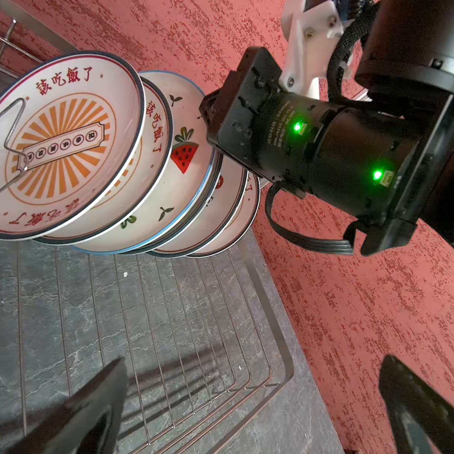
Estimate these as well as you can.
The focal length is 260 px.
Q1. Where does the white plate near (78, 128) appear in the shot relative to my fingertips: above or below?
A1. Above.

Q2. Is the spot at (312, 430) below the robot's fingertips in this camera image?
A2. Yes.

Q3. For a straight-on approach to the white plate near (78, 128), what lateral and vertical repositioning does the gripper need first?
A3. Left by 160 mm, then up by 57 mm.

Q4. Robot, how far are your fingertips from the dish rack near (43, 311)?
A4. 245 mm.

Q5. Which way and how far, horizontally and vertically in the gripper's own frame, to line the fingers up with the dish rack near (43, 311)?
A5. Left by 197 mm, then down by 87 mm.

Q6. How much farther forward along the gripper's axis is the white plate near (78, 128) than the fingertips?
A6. 183 mm.

